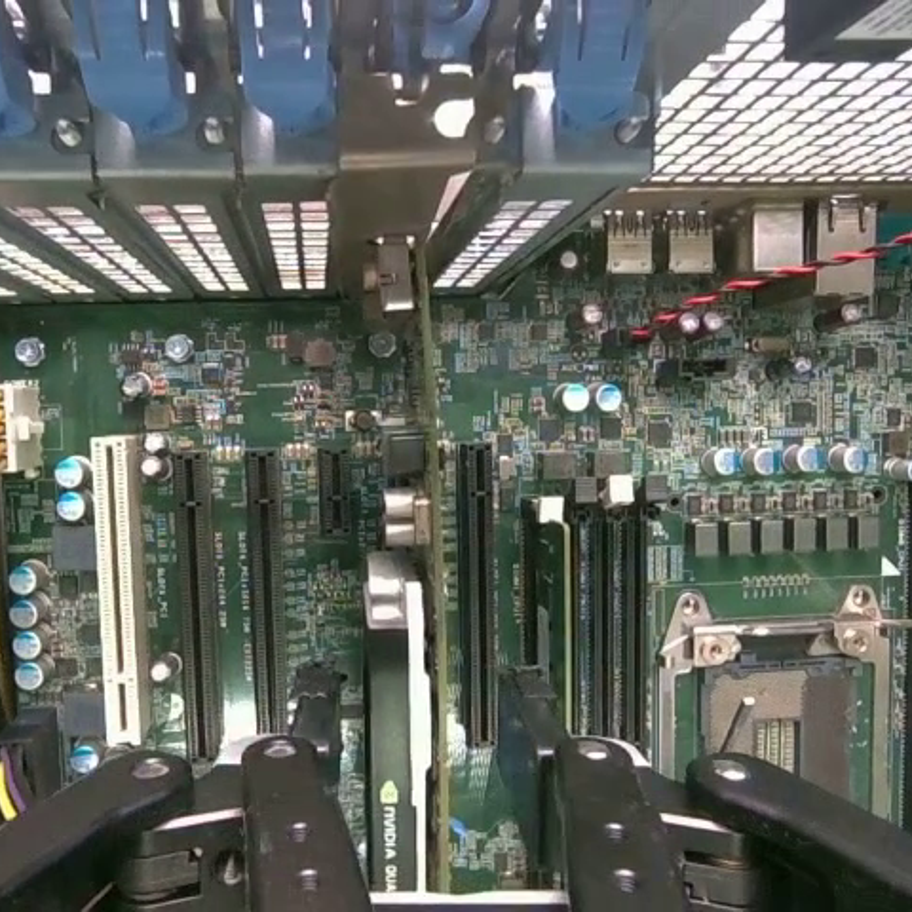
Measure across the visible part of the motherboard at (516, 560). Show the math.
Real span ≈ 27.3 cm
Endpoints: (15, 600), (911, 530)
Span in pixels = √((911 - 15)² + (600 - 530)²) = 899 px
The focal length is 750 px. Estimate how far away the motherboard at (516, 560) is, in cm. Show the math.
Depth = focal length · real span / span in pixels = 750 · 27.3 / 899 = 22.8 cm
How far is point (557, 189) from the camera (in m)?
0.120
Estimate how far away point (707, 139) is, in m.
0.156
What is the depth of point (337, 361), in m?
0.219
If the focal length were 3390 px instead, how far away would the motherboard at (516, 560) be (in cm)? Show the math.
Depth = focal length · real span / span in pixels = 3390 · 27.3 / 899 = 102.9 cm
